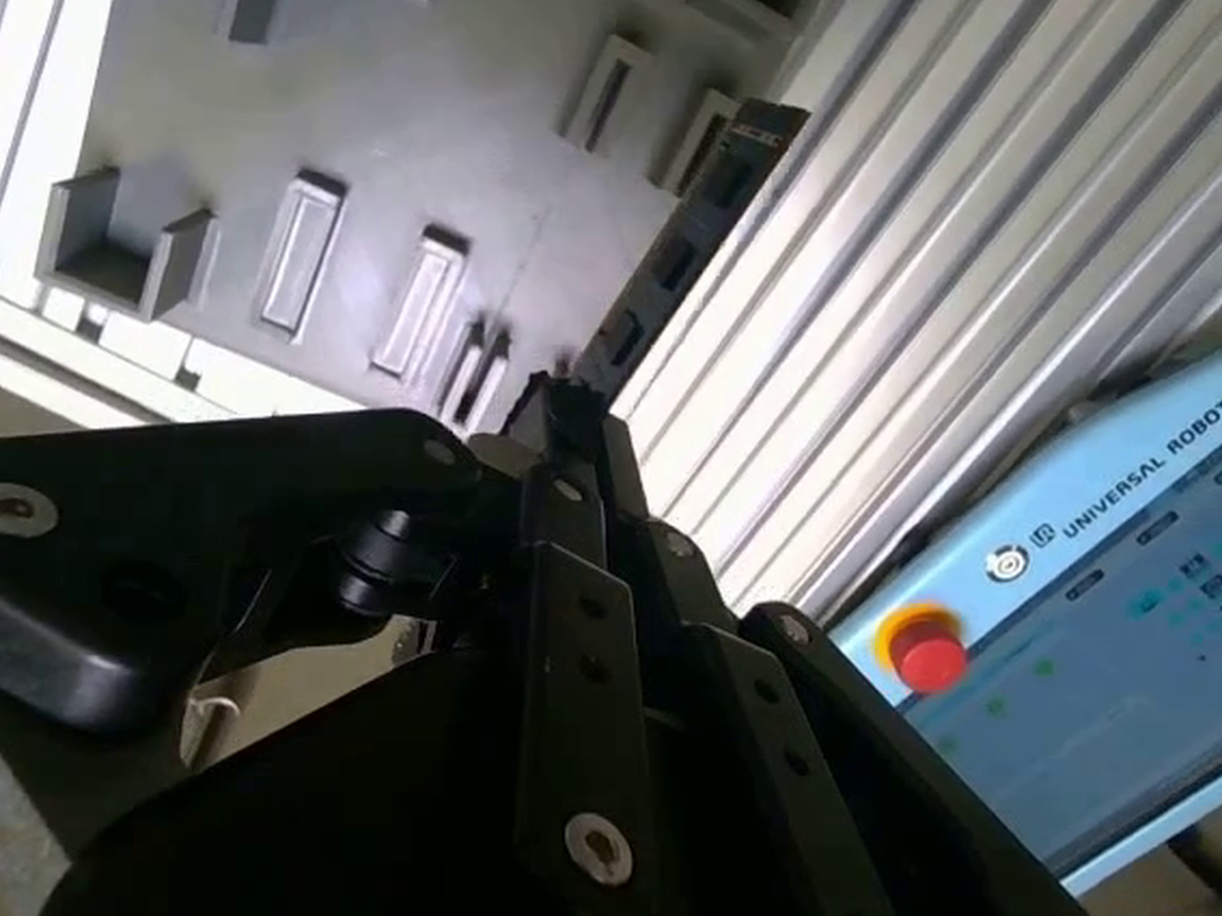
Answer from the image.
The width across the red button works out to 2.7 cm.
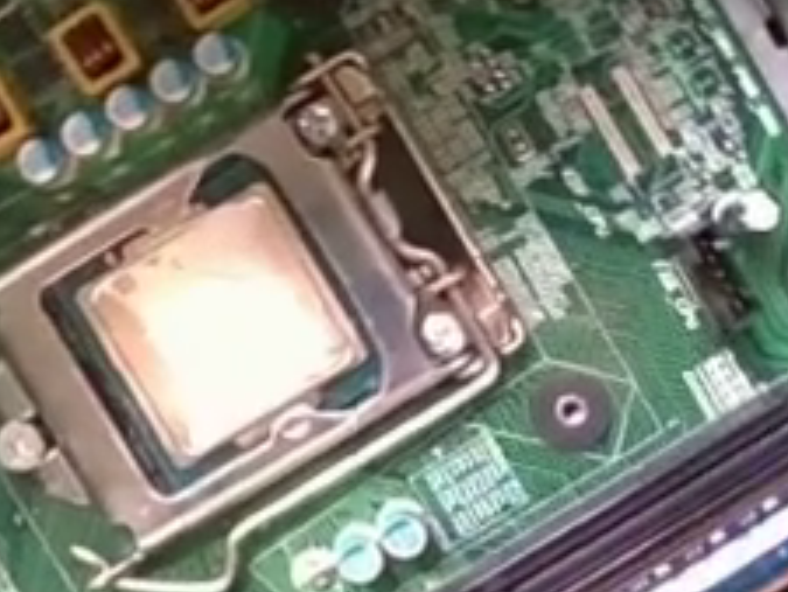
The width across the CPU socket works out to 4.8 cm.
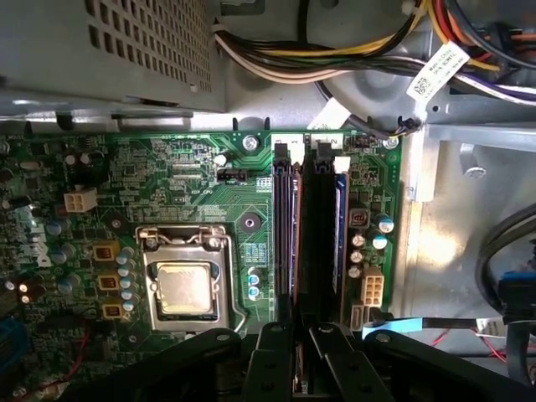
The width across the square silver processor at x=185, y=282 works out to 3.1 cm.
